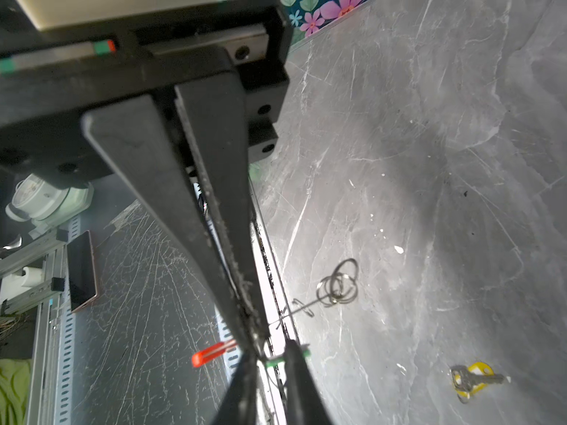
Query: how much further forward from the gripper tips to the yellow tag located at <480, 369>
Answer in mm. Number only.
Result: 121
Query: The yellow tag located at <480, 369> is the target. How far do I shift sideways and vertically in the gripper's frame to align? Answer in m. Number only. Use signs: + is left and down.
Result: (-0.257, 0.208)
